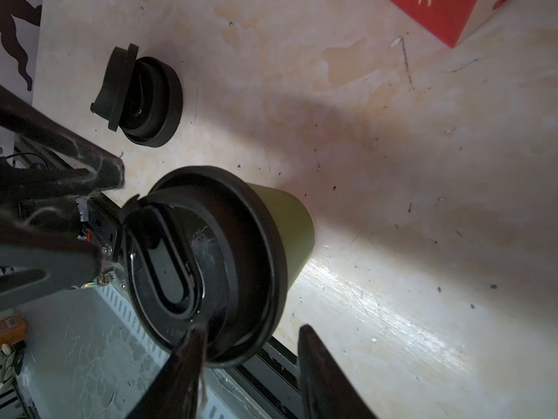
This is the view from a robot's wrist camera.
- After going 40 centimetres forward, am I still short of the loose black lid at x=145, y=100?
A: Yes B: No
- B
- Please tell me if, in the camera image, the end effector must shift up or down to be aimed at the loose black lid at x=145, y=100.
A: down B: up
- B
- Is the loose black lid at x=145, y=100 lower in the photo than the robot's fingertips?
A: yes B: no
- B
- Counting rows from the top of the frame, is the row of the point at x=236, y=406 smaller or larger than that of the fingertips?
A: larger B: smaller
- A
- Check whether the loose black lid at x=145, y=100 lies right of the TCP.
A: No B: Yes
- A
